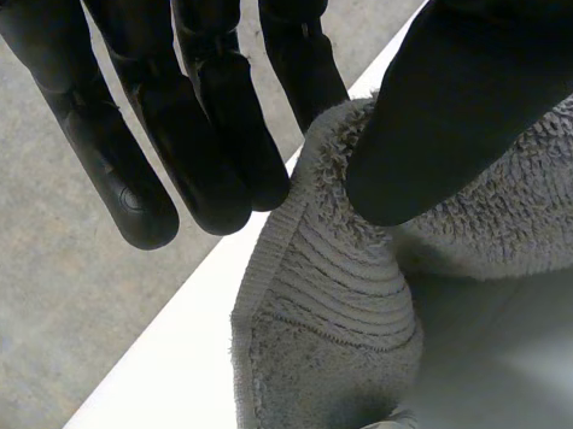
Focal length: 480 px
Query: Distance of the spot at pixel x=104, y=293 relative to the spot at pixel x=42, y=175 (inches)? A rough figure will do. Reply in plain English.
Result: Around 7 in.
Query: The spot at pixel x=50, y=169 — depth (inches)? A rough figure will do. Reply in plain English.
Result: That's 26 in.
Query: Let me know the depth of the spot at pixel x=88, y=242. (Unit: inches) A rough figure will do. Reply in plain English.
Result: Maybe 27 in.
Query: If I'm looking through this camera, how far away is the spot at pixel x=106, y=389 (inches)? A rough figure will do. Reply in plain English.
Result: It's about 26 in away.
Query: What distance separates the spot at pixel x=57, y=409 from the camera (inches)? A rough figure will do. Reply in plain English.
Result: That's 27 in.
